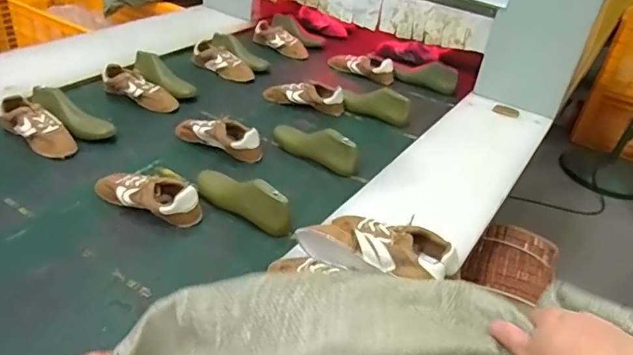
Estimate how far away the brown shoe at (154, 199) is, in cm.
99.0
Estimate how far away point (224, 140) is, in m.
1.170
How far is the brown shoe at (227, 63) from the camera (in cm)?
159.1
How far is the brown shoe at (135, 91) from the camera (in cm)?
133.6
